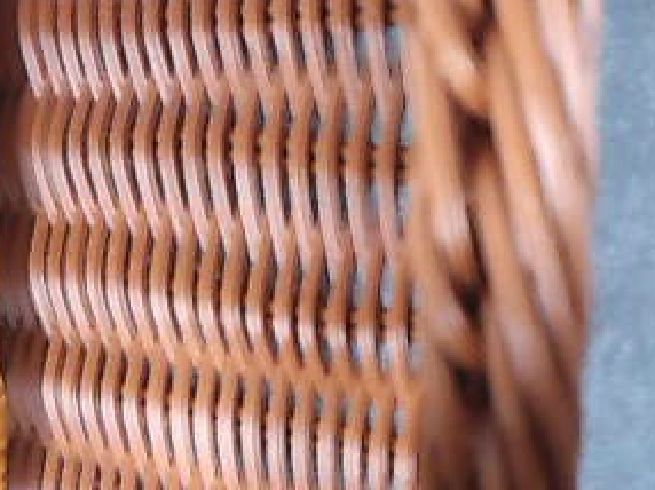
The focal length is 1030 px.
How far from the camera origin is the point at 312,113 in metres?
0.164

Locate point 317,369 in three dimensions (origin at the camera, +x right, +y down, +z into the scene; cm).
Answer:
(-0.2, 2.0, 16.6)

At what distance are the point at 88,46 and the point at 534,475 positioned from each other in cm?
13.4

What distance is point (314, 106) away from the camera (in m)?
0.164

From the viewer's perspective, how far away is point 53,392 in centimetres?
20.2

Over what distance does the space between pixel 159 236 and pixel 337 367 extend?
0.135 feet

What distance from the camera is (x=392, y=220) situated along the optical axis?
15.6cm

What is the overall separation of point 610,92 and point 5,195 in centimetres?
12.4

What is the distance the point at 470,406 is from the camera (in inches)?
3.38

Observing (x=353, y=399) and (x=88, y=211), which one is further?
(x=88, y=211)

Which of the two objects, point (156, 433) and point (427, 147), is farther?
point (156, 433)

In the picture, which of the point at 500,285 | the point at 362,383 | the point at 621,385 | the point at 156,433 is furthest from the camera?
the point at 621,385

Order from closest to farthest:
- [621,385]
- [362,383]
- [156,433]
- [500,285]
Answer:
[500,285] → [362,383] → [156,433] → [621,385]

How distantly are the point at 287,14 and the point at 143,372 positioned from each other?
6.8 centimetres

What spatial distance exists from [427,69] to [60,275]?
128mm

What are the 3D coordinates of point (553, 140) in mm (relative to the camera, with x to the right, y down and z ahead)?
(18, -8, 81)

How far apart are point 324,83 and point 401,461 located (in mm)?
59

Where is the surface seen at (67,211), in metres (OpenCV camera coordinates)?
(-0.046, -0.005, 0.197)

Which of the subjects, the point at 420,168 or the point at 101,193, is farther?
the point at 101,193

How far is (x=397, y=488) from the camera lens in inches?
6.27

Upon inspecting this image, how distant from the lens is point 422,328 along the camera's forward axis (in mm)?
88

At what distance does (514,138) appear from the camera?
8.2 centimetres

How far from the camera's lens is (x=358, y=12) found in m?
0.159
